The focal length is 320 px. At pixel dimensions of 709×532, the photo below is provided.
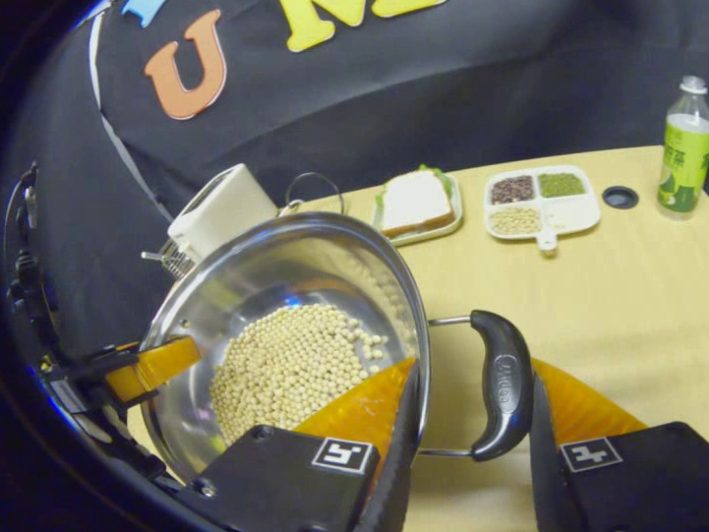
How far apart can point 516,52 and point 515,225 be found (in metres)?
0.40

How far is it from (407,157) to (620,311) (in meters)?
0.58

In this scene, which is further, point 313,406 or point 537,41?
point 537,41

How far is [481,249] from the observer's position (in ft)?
1.30

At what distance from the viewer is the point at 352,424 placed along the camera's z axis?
9.3 cm

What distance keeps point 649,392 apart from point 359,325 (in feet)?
0.87

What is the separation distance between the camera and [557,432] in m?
0.07

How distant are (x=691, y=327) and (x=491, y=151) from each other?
567 mm

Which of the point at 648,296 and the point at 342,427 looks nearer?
the point at 342,427

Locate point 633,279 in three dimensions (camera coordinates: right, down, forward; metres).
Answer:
(0.299, 0.026, 0.245)

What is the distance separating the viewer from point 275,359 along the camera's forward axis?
0.757 feet

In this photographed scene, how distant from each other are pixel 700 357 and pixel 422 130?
26.29 inches

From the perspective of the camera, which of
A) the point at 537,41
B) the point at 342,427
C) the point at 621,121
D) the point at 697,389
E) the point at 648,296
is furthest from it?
the point at 621,121

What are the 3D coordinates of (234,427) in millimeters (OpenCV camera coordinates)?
(-104, 136, 200)

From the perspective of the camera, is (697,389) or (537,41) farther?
(537,41)

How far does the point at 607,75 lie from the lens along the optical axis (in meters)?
0.35

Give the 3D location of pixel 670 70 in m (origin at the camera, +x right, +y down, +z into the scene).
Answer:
(0.580, -0.455, 0.261)

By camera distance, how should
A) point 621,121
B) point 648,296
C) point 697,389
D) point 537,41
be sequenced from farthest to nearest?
point 621,121 → point 537,41 → point 648,296 → point 697,389

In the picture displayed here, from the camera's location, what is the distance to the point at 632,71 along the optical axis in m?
0.32

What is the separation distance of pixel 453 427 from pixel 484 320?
0.648 feet

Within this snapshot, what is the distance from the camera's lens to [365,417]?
0.317ft

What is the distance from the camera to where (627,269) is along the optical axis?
0.840 ft

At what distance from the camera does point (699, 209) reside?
22.4cm
